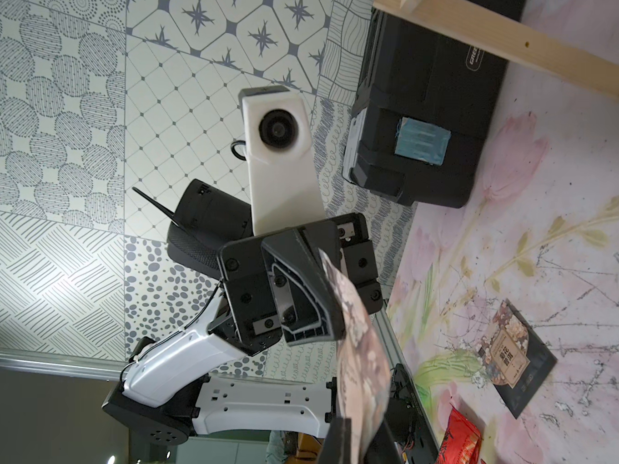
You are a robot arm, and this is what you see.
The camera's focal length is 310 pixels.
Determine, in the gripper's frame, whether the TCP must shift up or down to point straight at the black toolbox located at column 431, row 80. Up.
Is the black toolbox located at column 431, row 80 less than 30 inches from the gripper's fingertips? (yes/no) Yes.
